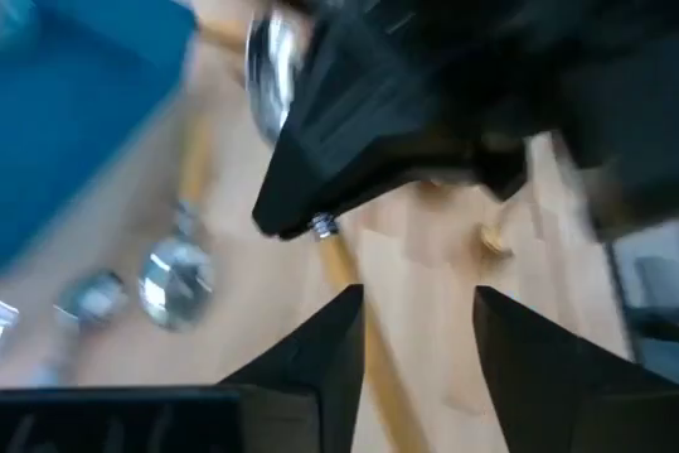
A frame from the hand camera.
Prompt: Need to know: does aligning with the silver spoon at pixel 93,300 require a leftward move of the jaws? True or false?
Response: true

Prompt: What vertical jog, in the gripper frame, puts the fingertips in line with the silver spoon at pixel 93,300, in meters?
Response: down by 0.076

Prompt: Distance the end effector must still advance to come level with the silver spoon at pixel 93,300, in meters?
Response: 0.132

